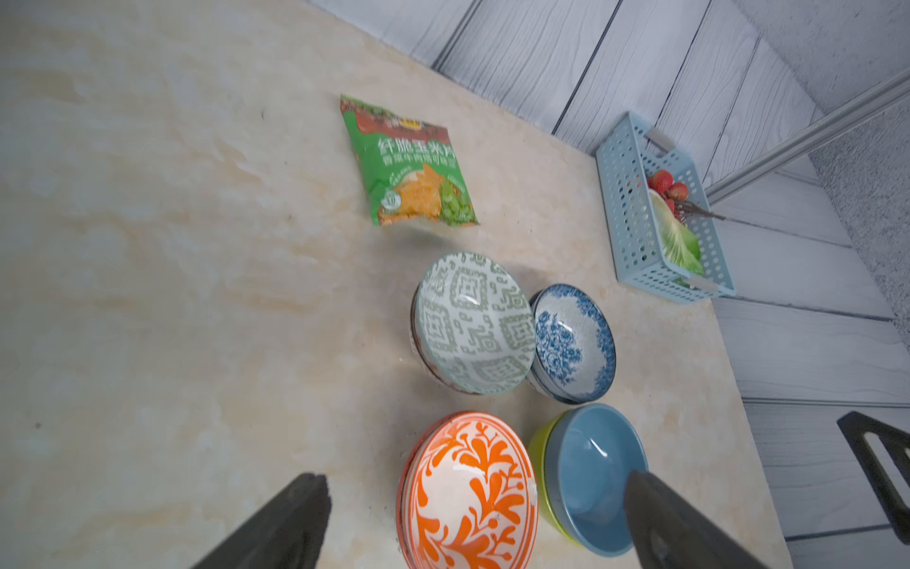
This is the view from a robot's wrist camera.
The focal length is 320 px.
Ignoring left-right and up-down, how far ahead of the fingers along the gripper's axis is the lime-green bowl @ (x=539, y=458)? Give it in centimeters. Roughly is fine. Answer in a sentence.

The approach-axis offset between the TCP and the lime-green bowl @ (x=539, y=458) is 13 cm.

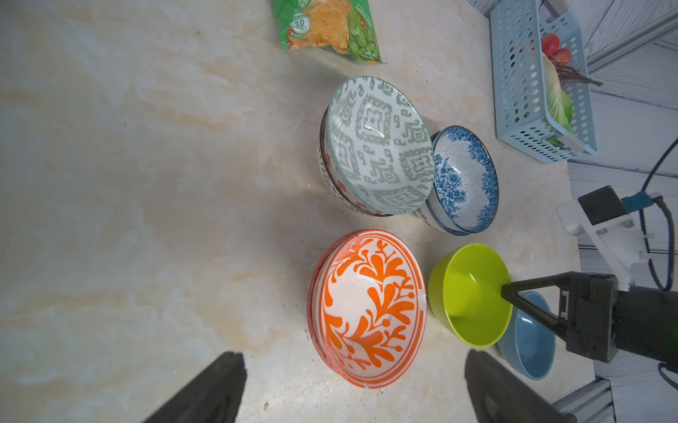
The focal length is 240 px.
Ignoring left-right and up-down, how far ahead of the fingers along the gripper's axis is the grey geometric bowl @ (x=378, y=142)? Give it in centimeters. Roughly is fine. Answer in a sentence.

The approach-axis offset between the TCP and the grey geometric bowl @ (x=378, y=142) is 20 cm.

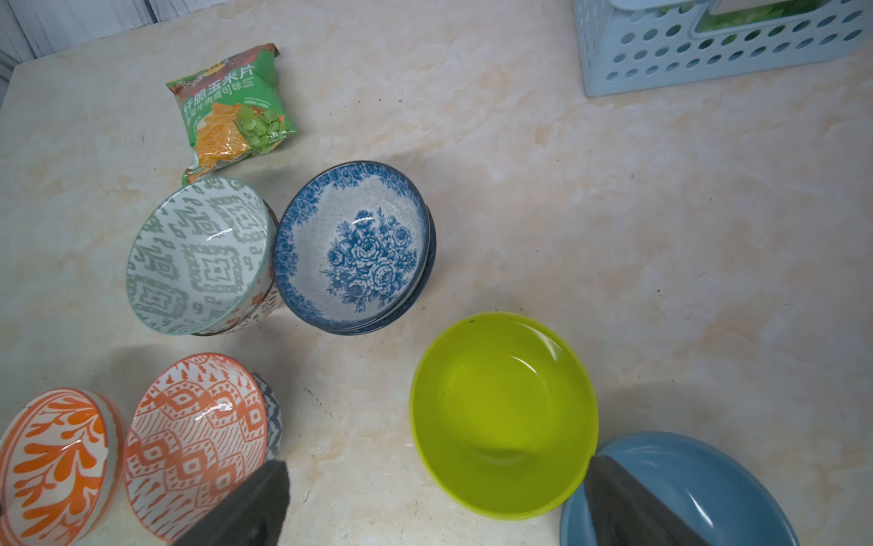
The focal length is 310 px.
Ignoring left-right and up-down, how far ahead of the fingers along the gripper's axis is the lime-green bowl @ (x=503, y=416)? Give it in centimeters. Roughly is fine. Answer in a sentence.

The approach-axis offset between the TCP and the lime-green bowl @ (x=503, y=416) is 10 cm.

